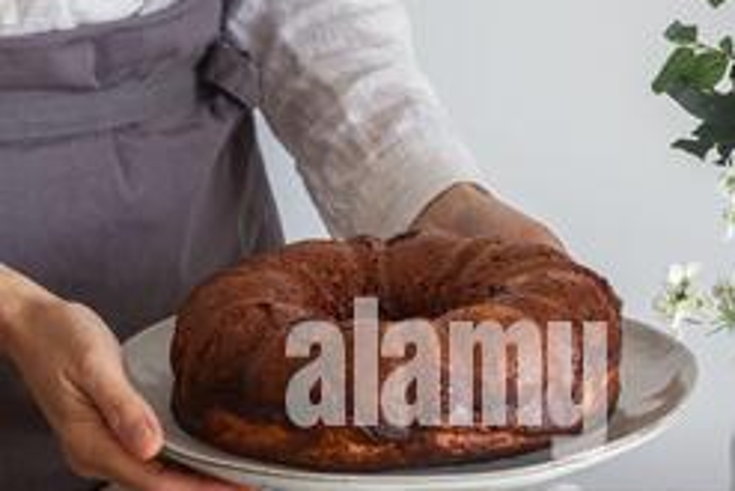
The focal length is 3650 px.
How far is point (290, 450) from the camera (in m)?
1.841
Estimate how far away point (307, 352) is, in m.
1.844
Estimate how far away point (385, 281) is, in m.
1.967
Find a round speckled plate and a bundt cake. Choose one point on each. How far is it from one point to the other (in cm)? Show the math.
Round speckled plate: at (513, 474), depth ≈ 181.5 cm
Bundt cake: at (406, 287), depth ≈ 196.1 cm
Gap across the image ≈ 11.3 cm
Depth gap = 196.1 − 181.5 = 14.6 cm
Straight-line distance = √(gap across the image² + depth gap²) = √(11.3² + 14.6²) = 18.5 cm
